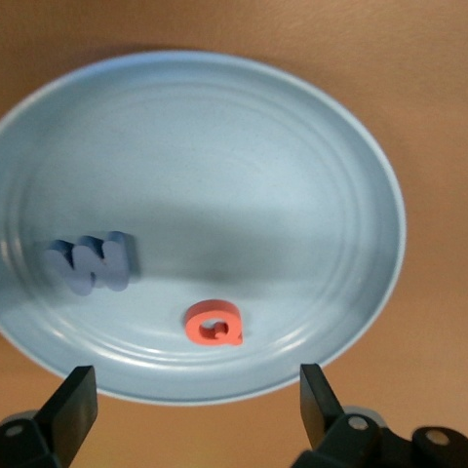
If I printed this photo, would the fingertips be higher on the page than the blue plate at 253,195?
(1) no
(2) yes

1

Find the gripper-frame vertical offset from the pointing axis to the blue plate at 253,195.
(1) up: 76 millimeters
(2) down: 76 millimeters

1

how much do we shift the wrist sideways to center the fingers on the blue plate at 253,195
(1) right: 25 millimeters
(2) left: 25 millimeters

1

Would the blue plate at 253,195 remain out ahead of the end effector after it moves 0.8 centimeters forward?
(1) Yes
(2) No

1

